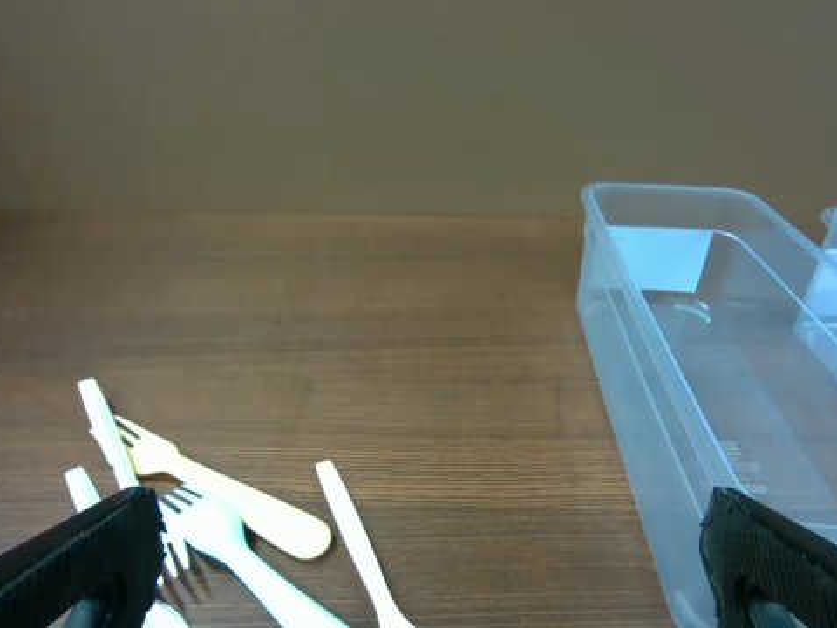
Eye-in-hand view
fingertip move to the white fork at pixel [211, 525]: left: 0.105 metres, down: 0.135 metres, forward: 0.125 metres
